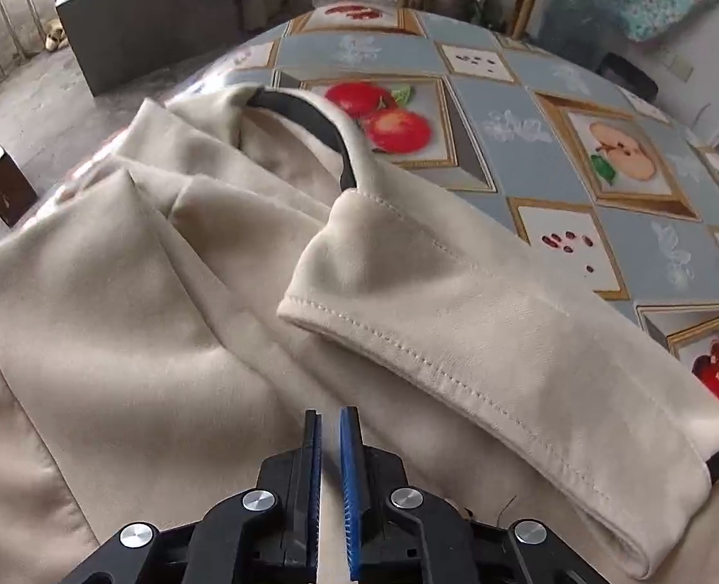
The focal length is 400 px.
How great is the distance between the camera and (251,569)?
5.8 cm

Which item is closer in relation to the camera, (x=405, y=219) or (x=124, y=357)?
(x=124, y=357)

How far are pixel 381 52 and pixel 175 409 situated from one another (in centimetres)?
30.8

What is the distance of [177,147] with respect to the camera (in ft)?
0.606

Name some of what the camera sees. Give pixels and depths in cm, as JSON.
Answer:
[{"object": "garment", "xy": [125, 321], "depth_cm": 13.0}, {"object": "folded sleeve", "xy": [480, 353], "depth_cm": 12.5}]

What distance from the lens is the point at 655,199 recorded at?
0.237 meters

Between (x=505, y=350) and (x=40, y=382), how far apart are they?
16.8 centimetres

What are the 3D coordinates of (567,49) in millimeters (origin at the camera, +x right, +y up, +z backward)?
(824, 960, -1180)

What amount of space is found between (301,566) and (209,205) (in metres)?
0.145

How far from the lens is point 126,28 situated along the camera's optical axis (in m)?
0.876

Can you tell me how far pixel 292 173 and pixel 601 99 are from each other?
1.054 ft

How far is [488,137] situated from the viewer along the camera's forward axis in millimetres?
241

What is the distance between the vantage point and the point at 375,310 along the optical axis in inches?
5.25

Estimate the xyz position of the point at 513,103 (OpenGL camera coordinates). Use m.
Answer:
(0.122, 0.148, -0.268)

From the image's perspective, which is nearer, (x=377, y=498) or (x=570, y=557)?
(x=570, y=557)

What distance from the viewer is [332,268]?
0.141 meters

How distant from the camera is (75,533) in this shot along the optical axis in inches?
3.59

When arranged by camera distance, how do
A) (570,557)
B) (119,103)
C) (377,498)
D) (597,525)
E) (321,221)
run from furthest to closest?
(119,103)
(321,221)
(597,525)
(377,498)
(570,557)
